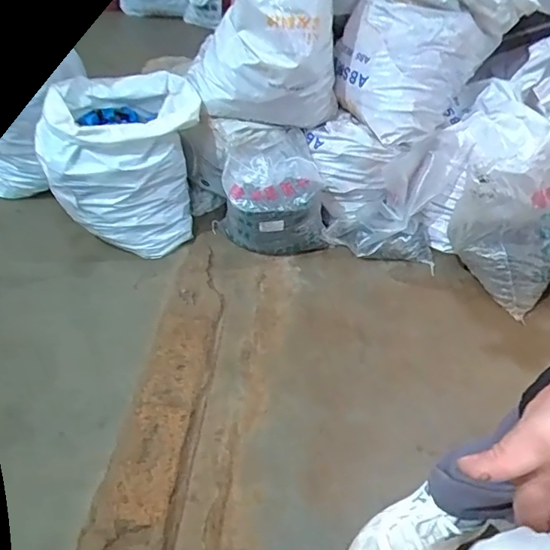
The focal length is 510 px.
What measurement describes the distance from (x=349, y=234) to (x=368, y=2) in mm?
595

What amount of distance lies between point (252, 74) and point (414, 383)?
838 mm

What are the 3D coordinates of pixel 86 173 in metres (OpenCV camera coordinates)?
(-0.444, -0.239, 1.197)

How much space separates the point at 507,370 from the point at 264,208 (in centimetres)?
66.7

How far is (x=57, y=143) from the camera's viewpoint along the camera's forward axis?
3.966 ft

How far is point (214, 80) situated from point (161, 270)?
1.700 feet

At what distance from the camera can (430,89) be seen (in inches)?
50.42

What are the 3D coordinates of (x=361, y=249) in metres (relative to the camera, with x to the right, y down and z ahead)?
(0.235, -0.070, 1.376)

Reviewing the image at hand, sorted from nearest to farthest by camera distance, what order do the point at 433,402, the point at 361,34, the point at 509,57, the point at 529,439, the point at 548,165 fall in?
the point at 529,439, the point at 433,402, the point at 548,165, the point at 361,34, the point at 509,57

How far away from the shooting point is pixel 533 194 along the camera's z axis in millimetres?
1185

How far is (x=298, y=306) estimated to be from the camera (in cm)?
123.0

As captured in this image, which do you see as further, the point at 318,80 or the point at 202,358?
the point at 318,80

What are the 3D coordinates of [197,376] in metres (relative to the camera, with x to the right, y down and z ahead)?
(-0.156, 0.205, 1.030)

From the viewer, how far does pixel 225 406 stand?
3.262ft

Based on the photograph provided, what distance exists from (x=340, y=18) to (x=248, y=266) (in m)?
0.710

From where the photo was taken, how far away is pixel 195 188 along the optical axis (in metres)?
1.520

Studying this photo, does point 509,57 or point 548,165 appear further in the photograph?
point 509,57

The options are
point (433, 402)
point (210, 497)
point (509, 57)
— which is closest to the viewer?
point (210, 497)

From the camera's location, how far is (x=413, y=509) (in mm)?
779

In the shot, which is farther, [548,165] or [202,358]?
[548,165]

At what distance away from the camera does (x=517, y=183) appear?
1.171m

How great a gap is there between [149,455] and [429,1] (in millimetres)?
1202

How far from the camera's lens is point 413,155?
1.326 m
